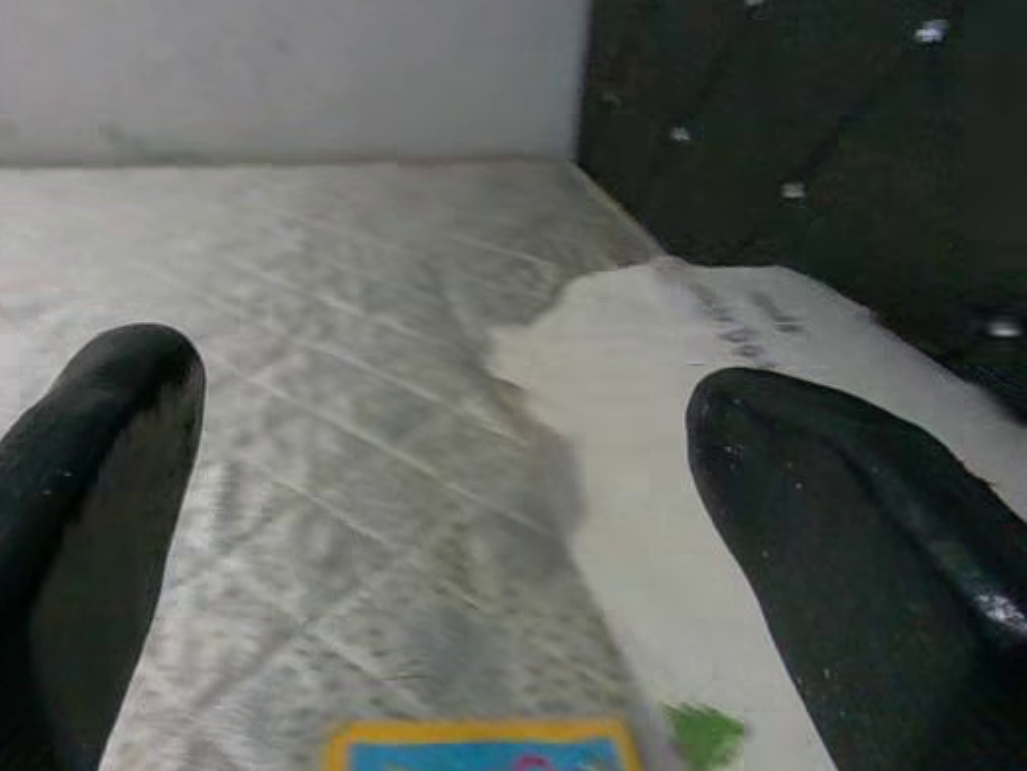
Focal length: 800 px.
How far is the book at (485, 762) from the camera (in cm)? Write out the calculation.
Actual size ≈ 19.1 cm
Edge pixels: (321, 762), (642, 762)
Size in pixels = 642 − 321 = 321 px
Distance from the camera = focal length × actual size / size in pixels = 800 × 19.1 / 321 = 47.6 cm
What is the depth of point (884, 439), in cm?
7.3
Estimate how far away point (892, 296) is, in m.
0.693
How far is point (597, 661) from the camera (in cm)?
54.0
